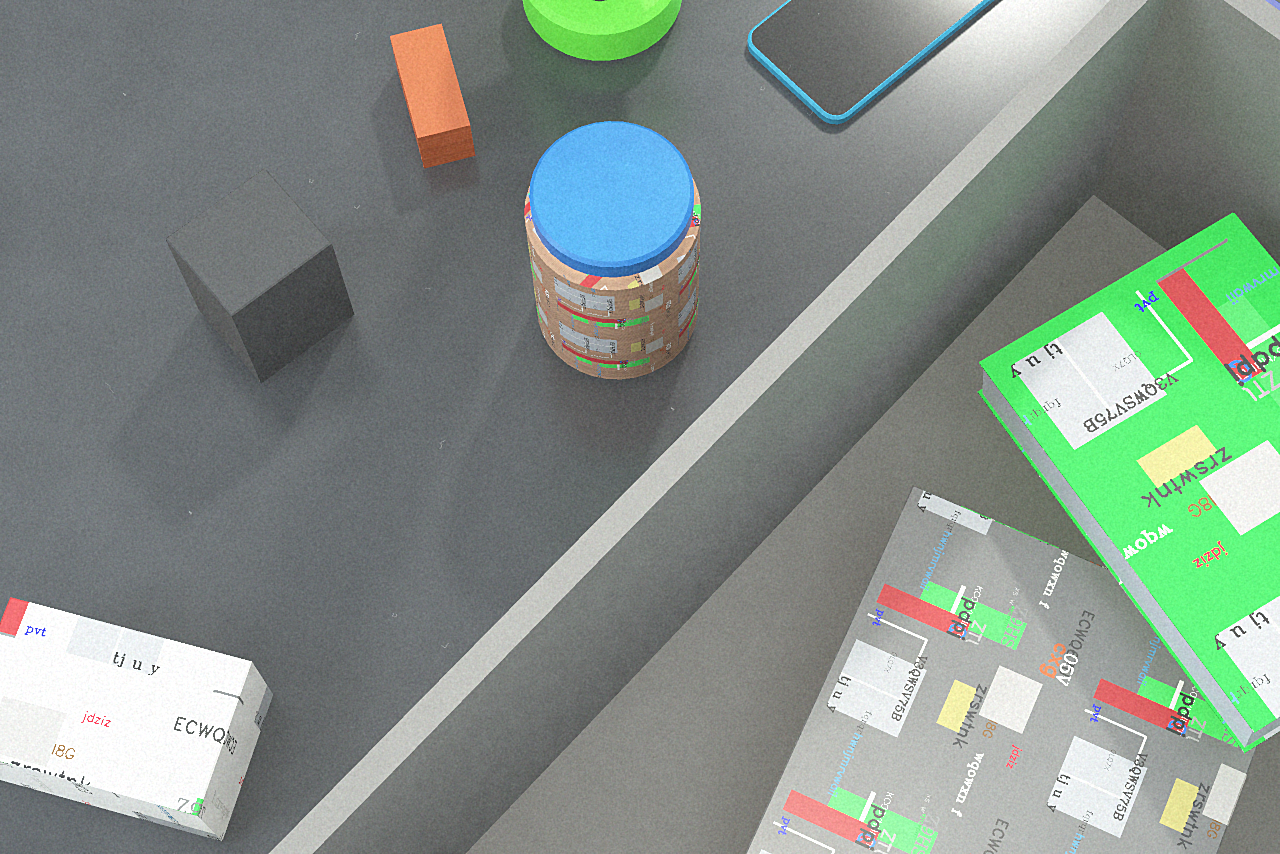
How far does the camera sit from the spot at x=1065, y=166? Round it. Reply in plain English. From the lens, the spot at x=1065, y=166 is about 43 in away.
The block at x=433, y=96 — depth? Round it. Reply in plain English. From the viewpoint of this photo, the block at x=433, y=96 is 47 in away.
Tell me the distance between the camera and the box at x=126, y=718. Round it. Reply in plain English. The camera is separated from the box at x=126, y=718 by 40 in.
